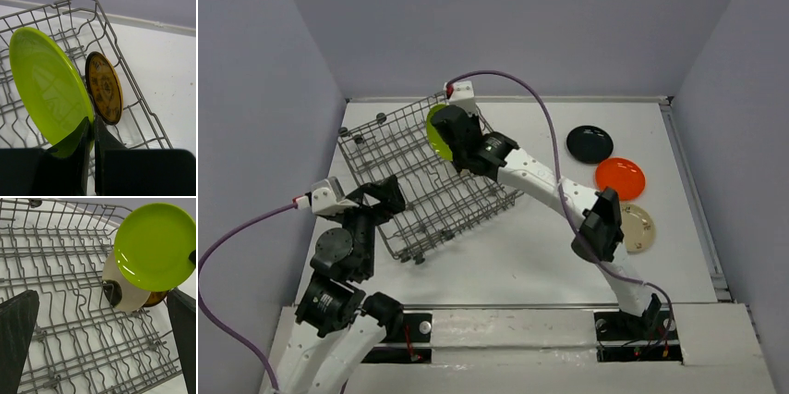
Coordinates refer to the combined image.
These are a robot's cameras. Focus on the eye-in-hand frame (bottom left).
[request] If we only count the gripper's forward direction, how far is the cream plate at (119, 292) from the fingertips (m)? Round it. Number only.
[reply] 0.21
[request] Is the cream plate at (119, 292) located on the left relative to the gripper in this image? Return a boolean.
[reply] False
